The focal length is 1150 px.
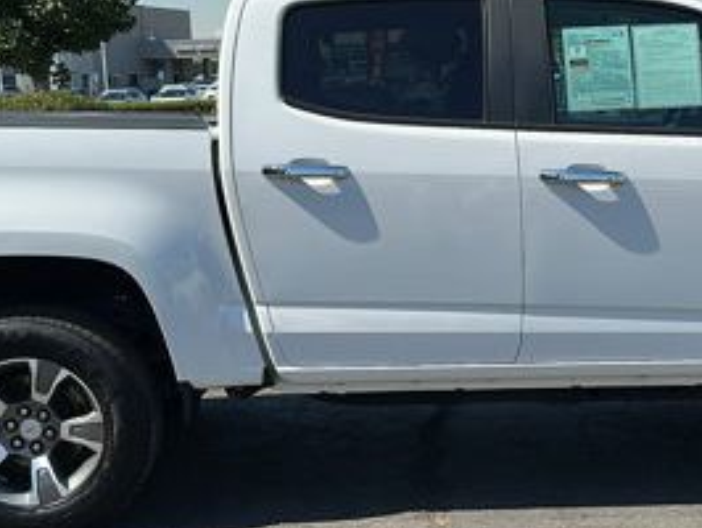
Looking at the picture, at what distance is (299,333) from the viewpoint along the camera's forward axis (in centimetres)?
424

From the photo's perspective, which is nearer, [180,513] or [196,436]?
[180,513]

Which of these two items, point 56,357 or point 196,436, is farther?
point 196,436

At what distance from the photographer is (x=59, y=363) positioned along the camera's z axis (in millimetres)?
4236

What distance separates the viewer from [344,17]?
428 centimetres

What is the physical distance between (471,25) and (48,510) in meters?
2.35

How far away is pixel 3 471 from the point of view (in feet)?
14.3

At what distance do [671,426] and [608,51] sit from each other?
6.63 feet

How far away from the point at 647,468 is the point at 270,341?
174cm

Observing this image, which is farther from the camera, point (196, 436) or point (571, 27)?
point (196, 436)

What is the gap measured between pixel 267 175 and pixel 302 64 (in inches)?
17.4

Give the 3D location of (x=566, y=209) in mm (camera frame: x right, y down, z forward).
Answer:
(773, -195, 4095)

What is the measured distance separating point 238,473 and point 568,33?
2.34m

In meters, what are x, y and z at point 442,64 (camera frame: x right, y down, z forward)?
(0.34, -0.73, 4.22)

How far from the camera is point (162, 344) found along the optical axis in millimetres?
4390

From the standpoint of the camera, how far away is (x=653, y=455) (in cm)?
498

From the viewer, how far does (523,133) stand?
163 inches

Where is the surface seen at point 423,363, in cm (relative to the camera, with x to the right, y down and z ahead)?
(27, 37, 427)

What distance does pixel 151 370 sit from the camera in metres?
4.40

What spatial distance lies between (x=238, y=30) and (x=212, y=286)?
3.10 ft

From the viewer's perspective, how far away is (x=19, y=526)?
14.1 feet
